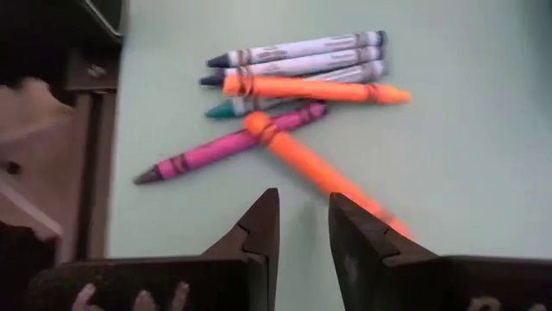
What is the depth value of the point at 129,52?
about 13.7 cm
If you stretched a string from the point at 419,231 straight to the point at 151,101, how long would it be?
about 13.6 cm
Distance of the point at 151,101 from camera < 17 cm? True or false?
true
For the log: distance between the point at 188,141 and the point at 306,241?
about 6.9 cm
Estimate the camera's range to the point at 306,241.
about 11.9 cm
